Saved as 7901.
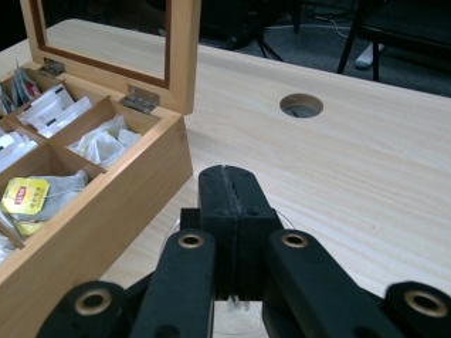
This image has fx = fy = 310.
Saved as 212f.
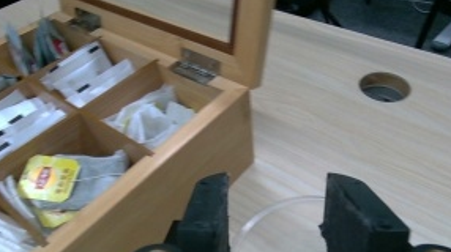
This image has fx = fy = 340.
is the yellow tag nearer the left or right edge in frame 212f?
Left.
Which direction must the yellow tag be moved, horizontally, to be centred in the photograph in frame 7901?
Right.
